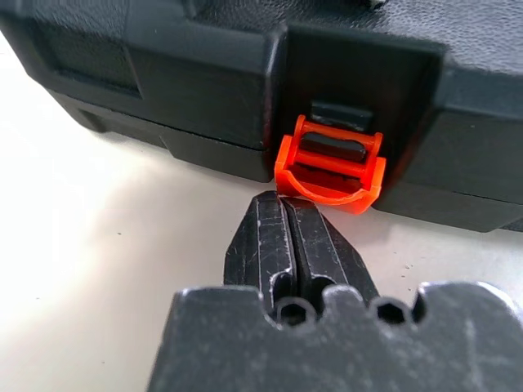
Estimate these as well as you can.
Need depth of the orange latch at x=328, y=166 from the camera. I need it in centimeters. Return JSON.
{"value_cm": 9.1}

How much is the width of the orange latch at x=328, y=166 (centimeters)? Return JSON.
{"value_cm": 2.9}

